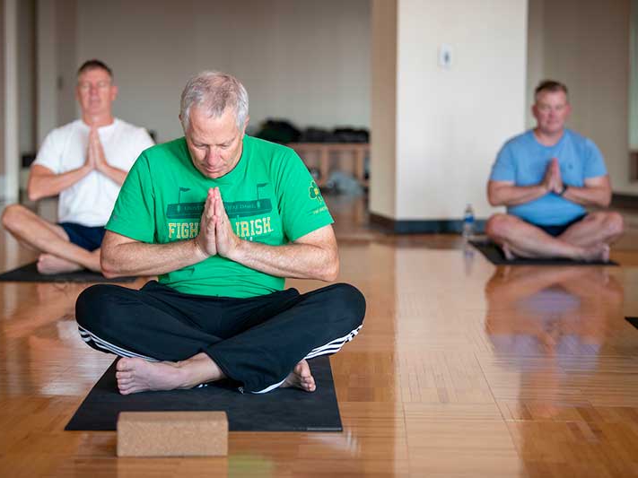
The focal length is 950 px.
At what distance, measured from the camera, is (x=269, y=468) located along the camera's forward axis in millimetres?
2122

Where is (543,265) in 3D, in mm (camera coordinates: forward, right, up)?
(5308, 1248, -145)

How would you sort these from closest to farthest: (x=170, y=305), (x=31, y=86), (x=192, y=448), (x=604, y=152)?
(x=192, y=448) < (x=170, y=305) < (x=604, y=152) < (x=31, y=86)

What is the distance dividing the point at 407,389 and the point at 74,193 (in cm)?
256

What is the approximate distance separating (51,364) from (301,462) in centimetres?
121

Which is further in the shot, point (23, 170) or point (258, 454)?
point (23, 170)

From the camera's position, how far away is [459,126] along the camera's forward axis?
7216mm

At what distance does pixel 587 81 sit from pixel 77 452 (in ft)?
30.2

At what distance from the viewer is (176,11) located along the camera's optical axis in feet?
42.5

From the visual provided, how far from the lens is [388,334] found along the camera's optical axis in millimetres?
3550

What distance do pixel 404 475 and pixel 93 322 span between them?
96cm

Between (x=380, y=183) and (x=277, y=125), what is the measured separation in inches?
193

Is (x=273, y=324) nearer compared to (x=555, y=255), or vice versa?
(x=273, y=324)

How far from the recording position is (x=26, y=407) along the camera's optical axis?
2573mm

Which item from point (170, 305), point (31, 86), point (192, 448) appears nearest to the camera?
point (192, 448)

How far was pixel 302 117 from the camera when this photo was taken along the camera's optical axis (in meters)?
13.1

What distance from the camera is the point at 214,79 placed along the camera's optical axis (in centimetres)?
252

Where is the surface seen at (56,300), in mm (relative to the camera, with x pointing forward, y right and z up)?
(4162, -1154, -272)

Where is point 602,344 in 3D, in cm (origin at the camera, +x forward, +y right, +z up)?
(340, 101, -38)

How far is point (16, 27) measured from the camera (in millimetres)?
9885

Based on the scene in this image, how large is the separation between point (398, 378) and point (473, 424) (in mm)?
489

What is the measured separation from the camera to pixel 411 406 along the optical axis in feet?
8.62

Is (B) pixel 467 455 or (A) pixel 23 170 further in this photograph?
(A) pixel 23 170
